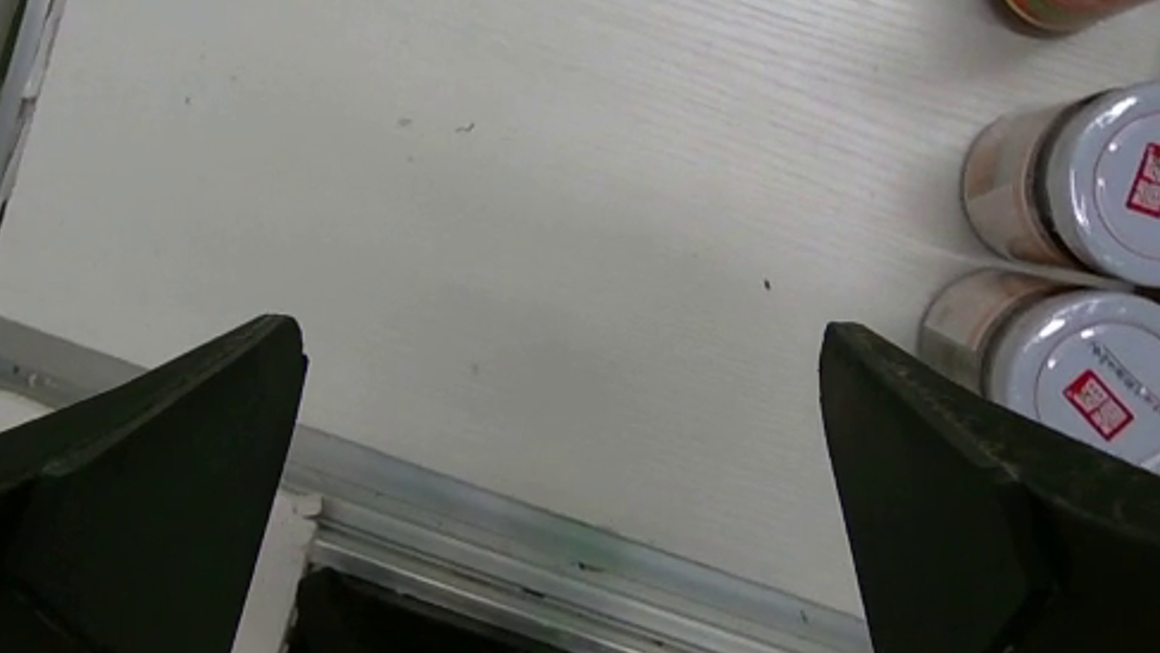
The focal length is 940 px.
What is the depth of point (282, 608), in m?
0.383
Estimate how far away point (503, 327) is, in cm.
38.1
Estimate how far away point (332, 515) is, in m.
0.391
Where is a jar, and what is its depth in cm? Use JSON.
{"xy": [1139, 182], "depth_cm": 27.1}
